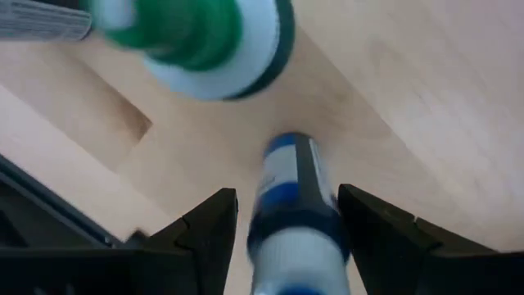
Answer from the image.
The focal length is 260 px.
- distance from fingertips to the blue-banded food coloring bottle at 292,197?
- about 1.8 centimeters
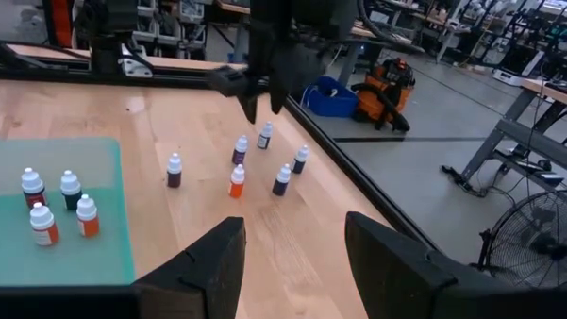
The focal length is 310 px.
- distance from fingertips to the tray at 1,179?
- about 36.7 centimeters
